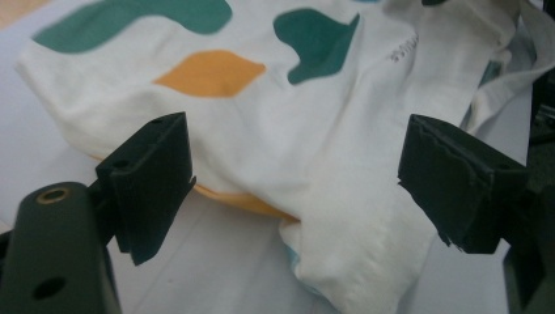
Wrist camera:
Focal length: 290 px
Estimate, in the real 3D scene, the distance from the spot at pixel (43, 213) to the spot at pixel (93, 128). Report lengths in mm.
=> about 122 millimetres
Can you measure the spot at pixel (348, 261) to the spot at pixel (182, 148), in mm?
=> about 98 millimetres
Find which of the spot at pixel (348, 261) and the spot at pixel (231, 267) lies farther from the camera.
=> the spot at pixel (231, 267)
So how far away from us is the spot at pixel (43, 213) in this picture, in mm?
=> about 63 millimetres
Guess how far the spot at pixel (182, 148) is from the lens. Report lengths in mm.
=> about 97 millimetres
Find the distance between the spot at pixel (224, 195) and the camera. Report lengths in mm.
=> about 169 millimetres
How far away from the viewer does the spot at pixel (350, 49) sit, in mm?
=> about 239 millimetres
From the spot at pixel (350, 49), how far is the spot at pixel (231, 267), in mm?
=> about 195 millimetres
